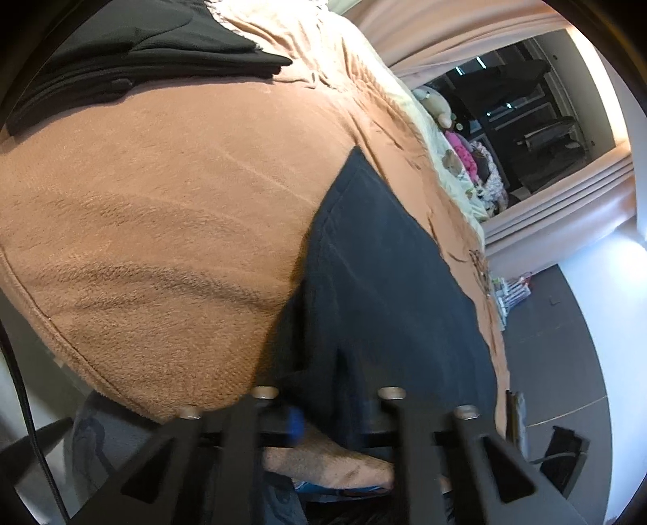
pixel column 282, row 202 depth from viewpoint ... 155 mm
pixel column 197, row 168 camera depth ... 111 mm
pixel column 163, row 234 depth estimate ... 85 mm
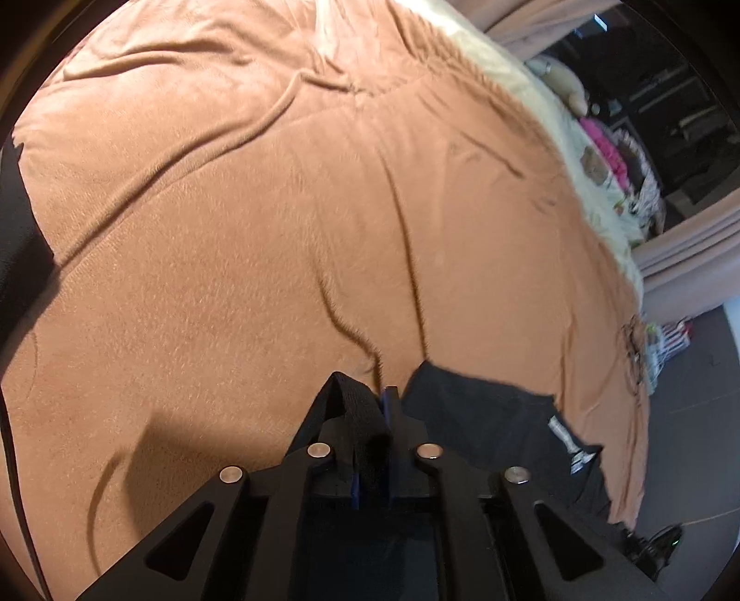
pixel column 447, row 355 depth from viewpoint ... 192 mm
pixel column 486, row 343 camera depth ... 221 mm
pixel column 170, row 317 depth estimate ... 108 mm
